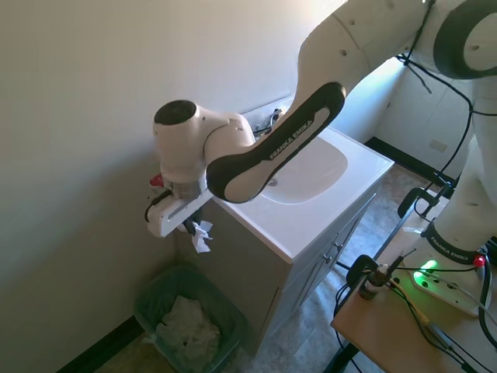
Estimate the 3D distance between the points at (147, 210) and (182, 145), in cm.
15.3
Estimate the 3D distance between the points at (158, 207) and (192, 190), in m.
0.074
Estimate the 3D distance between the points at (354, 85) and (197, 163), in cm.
29.0
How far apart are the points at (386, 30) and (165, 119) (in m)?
0.347
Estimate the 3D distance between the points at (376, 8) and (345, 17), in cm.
4.5
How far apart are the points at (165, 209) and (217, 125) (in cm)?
19.3
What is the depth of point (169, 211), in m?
0.596
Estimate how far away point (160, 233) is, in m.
0.609
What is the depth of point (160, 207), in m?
0.582
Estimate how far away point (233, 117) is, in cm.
54.4
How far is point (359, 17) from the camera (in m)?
0.417
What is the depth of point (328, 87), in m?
0.429
